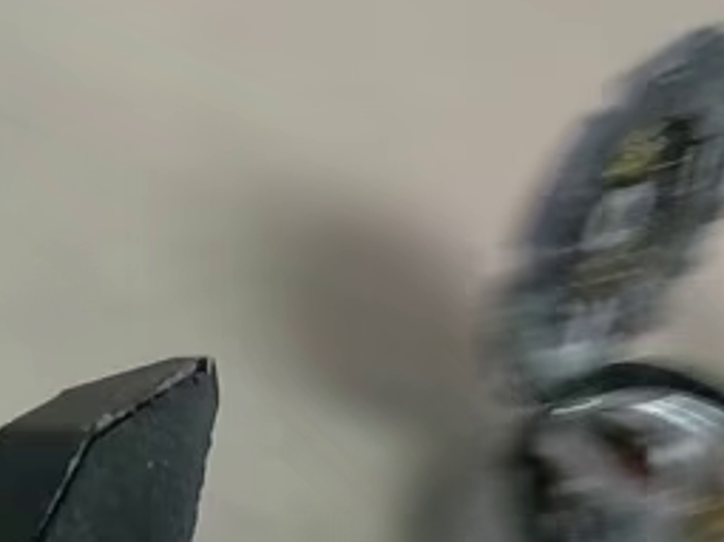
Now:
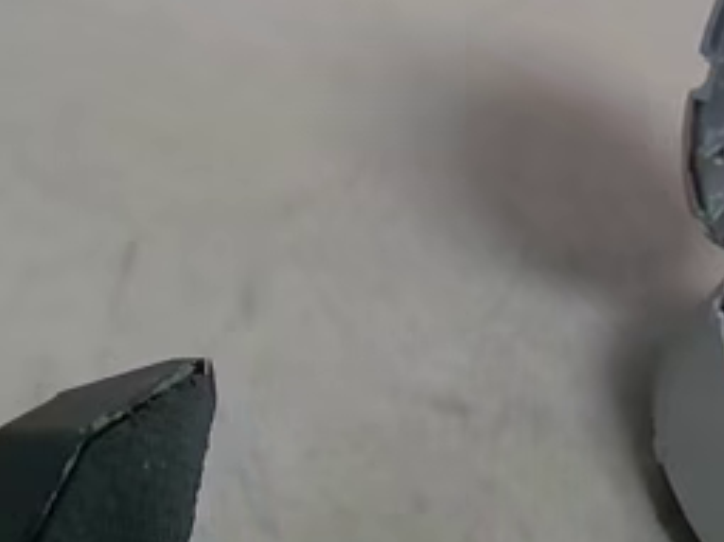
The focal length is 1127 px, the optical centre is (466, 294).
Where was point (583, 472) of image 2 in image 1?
out of view
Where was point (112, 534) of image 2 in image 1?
on the gripper
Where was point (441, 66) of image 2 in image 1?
[275, 208]
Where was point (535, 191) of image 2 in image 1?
[351, 330]
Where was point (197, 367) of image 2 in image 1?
on the gripper
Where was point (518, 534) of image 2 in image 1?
out of view
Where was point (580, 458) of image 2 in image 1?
out of view
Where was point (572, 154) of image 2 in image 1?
[387, 298]
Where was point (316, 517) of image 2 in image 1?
out of view
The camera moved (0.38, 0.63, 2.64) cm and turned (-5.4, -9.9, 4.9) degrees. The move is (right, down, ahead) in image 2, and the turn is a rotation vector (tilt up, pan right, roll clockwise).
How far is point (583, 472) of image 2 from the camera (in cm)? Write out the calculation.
Match in image 1: out of view, so can't triangulate
Estimated depth ~ 20.1 cm
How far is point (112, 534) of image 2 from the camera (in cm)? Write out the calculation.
Match in image 1: it moves with the camera, so can't triangulate
Estimated depth ~ 7.8 cm
